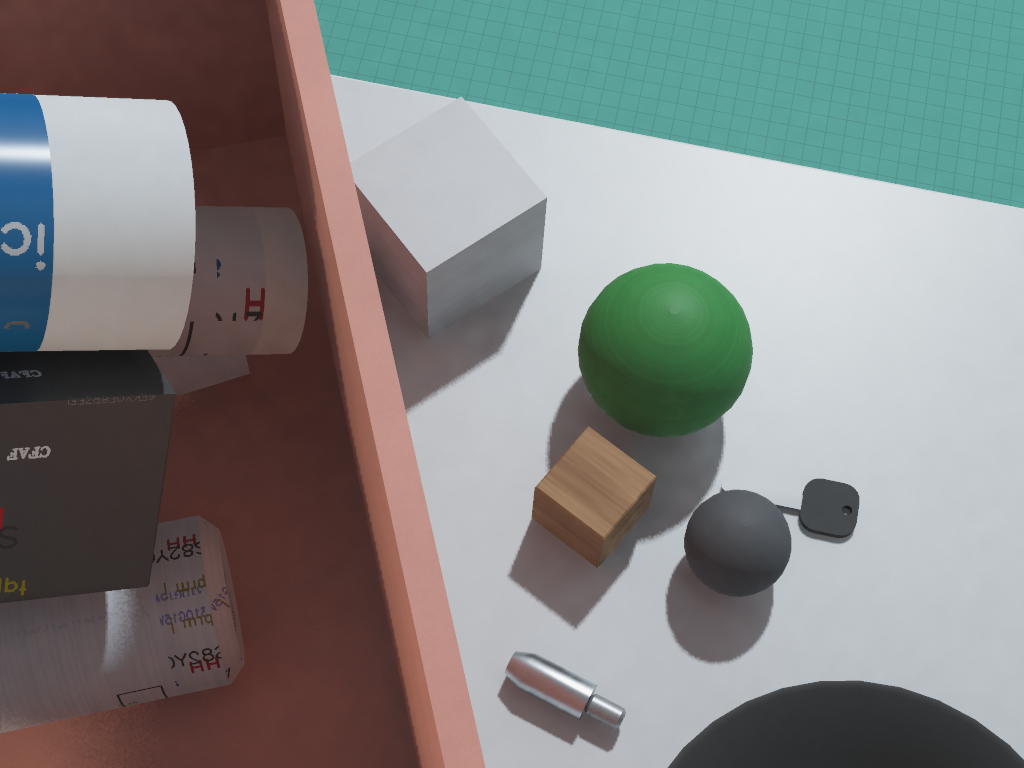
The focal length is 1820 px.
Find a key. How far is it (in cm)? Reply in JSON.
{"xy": [815, 505], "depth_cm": 70.4}
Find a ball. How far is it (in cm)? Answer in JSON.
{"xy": [737, 543], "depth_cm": 65.9}
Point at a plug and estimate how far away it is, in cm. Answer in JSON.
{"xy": [561, 688], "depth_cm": 66.0}
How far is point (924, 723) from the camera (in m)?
0.655
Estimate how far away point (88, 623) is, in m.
0.615
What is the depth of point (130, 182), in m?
0.516
